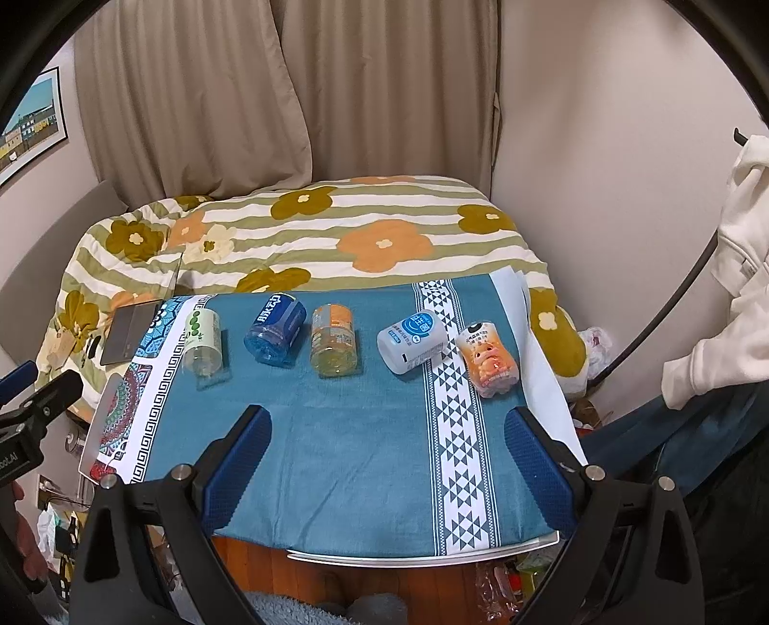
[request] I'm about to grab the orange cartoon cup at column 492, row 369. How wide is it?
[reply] That'd be about 5.4 centimetres.
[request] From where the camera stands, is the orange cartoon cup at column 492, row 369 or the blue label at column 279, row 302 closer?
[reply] The orange cartoon cup is nearer the lens.
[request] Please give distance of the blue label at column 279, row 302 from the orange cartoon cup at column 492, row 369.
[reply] It comes to 29.3 centimetres.
